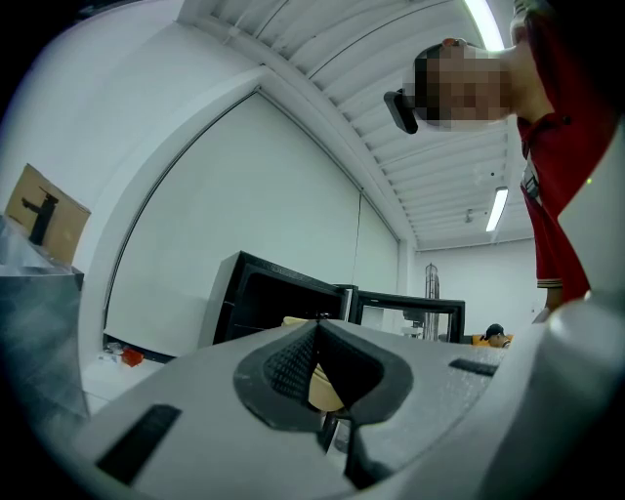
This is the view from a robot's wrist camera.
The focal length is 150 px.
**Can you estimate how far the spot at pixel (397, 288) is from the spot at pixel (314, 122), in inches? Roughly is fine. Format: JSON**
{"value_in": 129}

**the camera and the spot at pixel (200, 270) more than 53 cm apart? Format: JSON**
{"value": true}

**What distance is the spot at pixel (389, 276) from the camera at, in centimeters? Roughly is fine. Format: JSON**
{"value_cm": 257}

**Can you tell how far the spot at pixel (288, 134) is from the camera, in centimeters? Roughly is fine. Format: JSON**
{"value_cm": 124}

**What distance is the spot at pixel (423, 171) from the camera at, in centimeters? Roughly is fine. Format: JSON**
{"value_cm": 186}

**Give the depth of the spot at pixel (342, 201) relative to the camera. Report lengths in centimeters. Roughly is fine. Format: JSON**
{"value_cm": 173}

